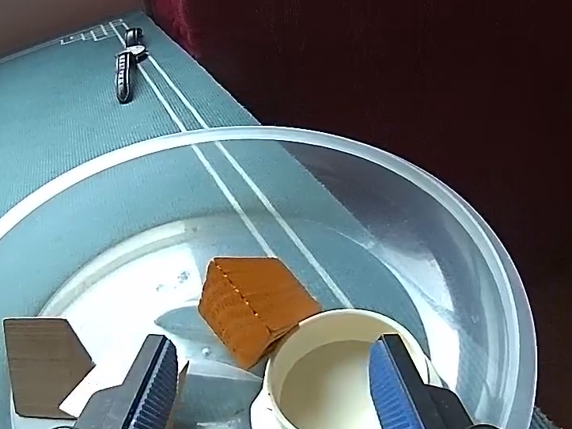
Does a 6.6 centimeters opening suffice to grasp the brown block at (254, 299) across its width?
Yes

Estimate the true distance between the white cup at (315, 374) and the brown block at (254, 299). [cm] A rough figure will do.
3 centimeters

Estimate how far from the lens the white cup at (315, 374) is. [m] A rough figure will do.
0.15 meters

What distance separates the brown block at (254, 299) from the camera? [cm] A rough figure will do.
15 centimeters

